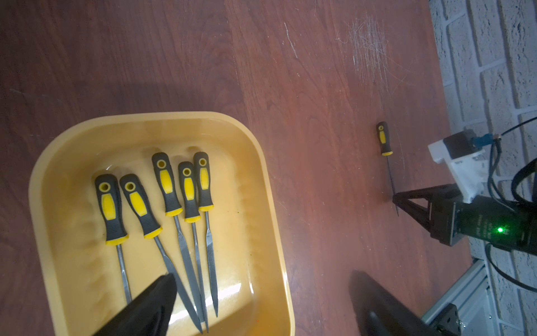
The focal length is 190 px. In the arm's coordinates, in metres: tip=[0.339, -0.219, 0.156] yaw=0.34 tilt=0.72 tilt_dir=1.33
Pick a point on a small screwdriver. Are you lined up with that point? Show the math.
Small screwdriver: at (109, 196)
Going straight down, the gripper lands at: (212, 233)
Gap right in the image ≈ -0.097 m
Gap up in the image ≈ 0.041 m
Image right, in the arm's axes = (cos(yaw), sin(yaw)) = (cos(0.34), sin(0.34)) = (0.943, 0.333)
Image up, in the arm's axes = (-sin(yaw), cos(yaw)) = (-0.333, 0.943)
Move = gap right * image right + gap up * image up = -0.097 * (0.943, 0.333) + 0.041 * (-0.333, 0.943) = (-0.105, 0.006) m
Target = tip + move = (0.339, -0.219) + (-0.105, 0.006) = (0.234, -0.213) m
Length of the move = sqrt((-0.105)^2 + 0.006^2) = 0.105 m
Lined up (within 0.02 m)? 0.105 >= 0.02, so no
